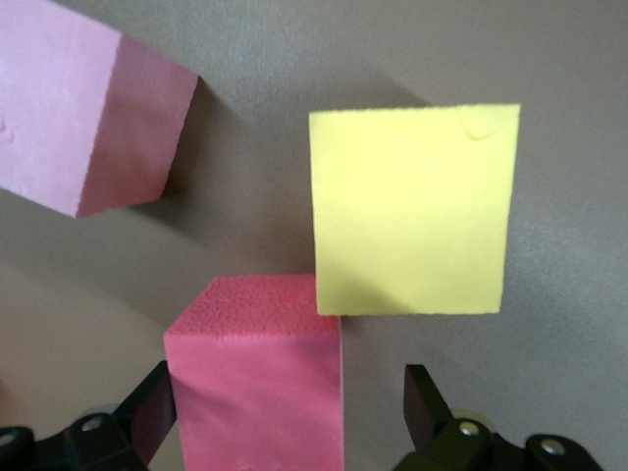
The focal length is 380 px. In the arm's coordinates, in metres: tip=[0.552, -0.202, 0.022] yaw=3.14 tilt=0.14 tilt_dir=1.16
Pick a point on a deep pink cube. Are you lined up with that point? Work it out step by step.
Deep pink cube: at (260, 384)
Where the gripper would land: (293, 383)
Offset right in the image ≈ -0.008 m
Offset up in the image ≈ 0.018 m
Image right, in the arm's axes = (cos(yaw), sin(yaw)) = (cos(3.14), sin(3.14)) = (-1.000, 0.002)
Image up, in the arm's axes = (-sin(yaw), cos(yaw)) = (-0.002, -1.000)
Move = offset right × image right + offset up × image up = -0.008 × (-1.000, 0.002) + 0.018 × (-0.002, -1.000) = (0.008, -0.018) m
Target = tip + move = (0.552, -0.202) + (0.008, -0.018) = (0.560, -0.220) m
Distance to move = √(0.008² + (-0.018)²) = 0.01970 m
Lined up (within 0.02 m)? 0.01970 < 0.02, so yes
